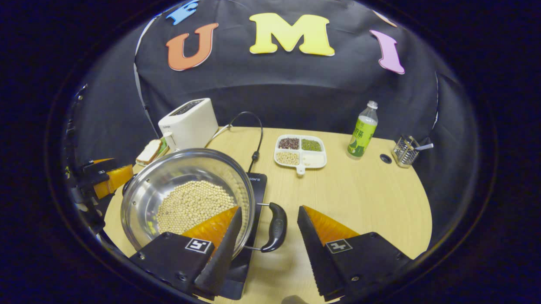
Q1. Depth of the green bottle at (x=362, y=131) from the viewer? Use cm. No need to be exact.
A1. The depth is 34 cm.

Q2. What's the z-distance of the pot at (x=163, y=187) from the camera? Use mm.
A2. 235 mm or so.

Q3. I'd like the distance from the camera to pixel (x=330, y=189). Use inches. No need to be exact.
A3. Maybe 13 in.

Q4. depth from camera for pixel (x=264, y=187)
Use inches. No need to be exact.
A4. About 11 in from the camera.

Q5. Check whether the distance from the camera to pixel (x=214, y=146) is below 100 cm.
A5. Yes

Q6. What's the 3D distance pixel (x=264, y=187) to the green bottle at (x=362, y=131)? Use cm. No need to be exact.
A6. Looks like 32 cm.

